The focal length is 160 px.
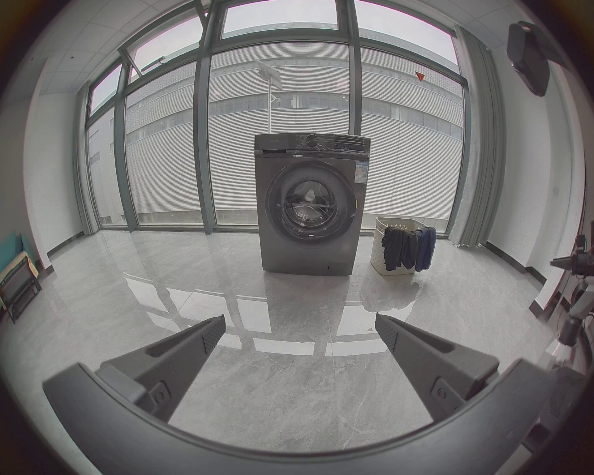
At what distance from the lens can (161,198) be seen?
64.52 inches

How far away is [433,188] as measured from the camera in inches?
57.40

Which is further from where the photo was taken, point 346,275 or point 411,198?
point 411,198

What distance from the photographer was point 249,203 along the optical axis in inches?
64.68

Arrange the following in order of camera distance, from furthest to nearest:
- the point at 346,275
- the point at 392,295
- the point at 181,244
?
the point at 181,244 > the point at 346,275 > the point at 392,295

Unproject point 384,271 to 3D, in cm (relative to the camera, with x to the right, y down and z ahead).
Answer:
(60.1, 23.1, 100.4)

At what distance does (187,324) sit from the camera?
25.04 inches

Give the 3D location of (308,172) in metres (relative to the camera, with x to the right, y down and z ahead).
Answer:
(0.060, -0.325, 0.769)

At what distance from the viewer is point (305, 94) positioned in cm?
116.5

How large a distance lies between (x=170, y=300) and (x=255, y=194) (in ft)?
3.96

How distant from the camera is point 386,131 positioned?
4.164 feet

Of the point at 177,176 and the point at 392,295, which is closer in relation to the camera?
the point at 392,295

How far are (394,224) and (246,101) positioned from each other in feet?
5.60

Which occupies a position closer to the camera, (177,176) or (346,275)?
(346,275)

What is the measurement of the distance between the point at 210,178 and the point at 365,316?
71.56 inches

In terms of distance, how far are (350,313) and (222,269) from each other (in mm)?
889

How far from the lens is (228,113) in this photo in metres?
1.26

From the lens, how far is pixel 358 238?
896 millimetres

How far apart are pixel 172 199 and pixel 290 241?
1.72 m

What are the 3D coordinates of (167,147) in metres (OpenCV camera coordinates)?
(-1.477, -1.028, 1.382)

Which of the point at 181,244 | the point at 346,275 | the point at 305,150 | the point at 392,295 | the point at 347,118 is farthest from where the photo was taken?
the point at 181,244

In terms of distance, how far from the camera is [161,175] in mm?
1515

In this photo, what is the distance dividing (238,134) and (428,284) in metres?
2.04
